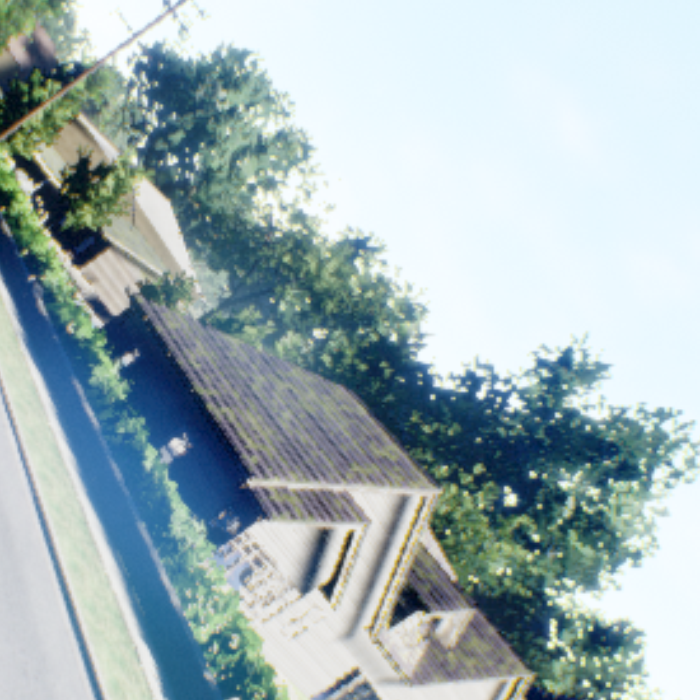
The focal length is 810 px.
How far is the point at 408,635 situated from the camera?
31356 mm

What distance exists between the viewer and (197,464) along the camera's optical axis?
23.0 meters

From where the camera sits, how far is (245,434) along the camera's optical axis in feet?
77.6

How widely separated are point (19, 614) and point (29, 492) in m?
4.41

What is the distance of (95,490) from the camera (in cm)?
1938

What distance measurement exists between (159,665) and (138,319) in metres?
15.8

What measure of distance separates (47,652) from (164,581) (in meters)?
6.05

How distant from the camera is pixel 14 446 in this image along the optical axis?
15.8 meters

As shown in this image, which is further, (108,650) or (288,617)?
(288,617)

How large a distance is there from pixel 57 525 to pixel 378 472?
40.2 feet

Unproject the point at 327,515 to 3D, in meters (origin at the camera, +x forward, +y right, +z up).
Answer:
(22.35, -0.76, -4.55)

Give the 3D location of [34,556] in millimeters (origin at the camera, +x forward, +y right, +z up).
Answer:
(12877, -5352, -3508)

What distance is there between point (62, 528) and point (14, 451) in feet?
6.54

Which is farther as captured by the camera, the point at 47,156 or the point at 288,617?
the point at 47,156

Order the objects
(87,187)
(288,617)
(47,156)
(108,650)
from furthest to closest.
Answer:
(47,156)
(87,187)
(288,617)
(108,650)

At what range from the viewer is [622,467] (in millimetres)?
85475

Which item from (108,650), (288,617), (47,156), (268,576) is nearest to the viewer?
(108,650)

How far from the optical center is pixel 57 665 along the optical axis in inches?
431

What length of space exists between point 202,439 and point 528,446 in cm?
6036

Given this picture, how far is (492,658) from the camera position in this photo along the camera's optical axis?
36.2 meters

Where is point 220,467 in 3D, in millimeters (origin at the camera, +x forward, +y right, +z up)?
(22686, -3770, -3349)

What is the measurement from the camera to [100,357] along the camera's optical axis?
24054mm

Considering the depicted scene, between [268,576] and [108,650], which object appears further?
[268,576]
